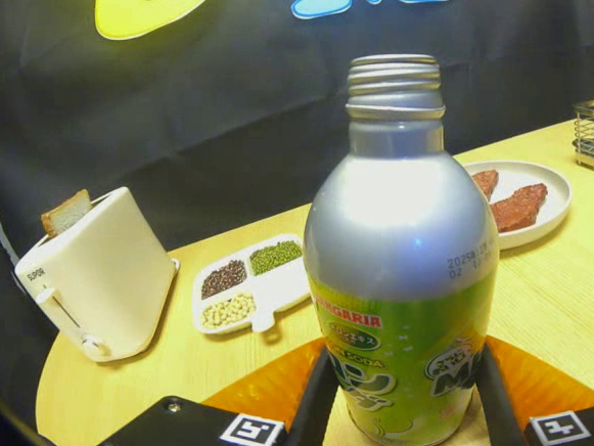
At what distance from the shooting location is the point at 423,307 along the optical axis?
0.081 meters

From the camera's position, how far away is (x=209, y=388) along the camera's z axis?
0.248 m

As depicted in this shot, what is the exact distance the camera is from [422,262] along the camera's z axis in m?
0.078

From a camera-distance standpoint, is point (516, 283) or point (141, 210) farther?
point (141, 210)

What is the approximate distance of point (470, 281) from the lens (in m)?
0.080

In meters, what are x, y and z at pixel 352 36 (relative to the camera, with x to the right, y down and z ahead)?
(0.074, -0.392, 0.525)

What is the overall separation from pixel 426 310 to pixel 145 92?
0.618 meters

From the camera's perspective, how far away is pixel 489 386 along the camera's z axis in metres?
0.091

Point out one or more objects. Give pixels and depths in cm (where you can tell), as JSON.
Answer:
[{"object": "silver bottle", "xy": [398, 237], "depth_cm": 7.9}, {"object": "white plate", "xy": [556, 191], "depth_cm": 29.4}, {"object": "white toaster", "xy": [100, 288]}, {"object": "orange coaster", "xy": [265, 391], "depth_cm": 10.5}]

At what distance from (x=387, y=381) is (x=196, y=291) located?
0.313m

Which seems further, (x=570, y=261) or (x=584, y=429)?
(x=570, y=261)

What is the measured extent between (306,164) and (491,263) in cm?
54.2

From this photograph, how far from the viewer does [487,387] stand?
9.4 cm

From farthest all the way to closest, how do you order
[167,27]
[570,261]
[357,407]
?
[167,27]
[570,261]
[357,407]

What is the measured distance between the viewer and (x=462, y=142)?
64.0cm

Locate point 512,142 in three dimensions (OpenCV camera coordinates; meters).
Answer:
(0.397, -0.178, 0.518)

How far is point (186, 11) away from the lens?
470 mm

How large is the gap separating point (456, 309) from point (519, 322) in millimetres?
168
